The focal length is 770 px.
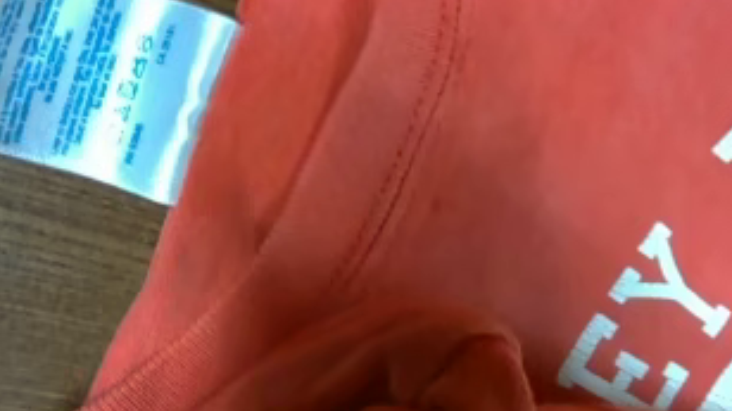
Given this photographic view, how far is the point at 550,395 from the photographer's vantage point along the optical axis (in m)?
0.18

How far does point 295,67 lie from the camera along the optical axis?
5.74 inches

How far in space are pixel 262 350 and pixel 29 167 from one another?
54mm

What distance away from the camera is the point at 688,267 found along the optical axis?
0.629ft

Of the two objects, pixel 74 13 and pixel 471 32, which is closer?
pixel 74 13

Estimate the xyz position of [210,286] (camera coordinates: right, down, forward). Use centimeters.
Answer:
(-2.9, 1.6, 14.7)

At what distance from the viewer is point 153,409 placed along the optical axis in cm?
14.7

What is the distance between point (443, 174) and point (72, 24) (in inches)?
2.90

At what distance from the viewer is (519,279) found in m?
0.17

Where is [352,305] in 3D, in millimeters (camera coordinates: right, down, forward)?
(-2, 21, 158)

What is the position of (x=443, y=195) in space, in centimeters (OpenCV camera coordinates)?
(1.6, -0.2, 16.1)

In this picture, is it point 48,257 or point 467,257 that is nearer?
point 48,257

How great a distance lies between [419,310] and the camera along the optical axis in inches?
6.16

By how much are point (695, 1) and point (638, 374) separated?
0.09m

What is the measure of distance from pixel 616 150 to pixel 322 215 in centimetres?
7.2

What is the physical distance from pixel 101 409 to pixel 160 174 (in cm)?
4.6

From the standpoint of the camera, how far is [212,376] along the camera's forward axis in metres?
0.15

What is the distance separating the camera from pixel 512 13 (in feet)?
0.52

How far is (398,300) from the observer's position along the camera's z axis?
16.0cm

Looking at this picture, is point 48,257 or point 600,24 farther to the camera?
point 600,24

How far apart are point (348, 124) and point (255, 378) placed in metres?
0.05
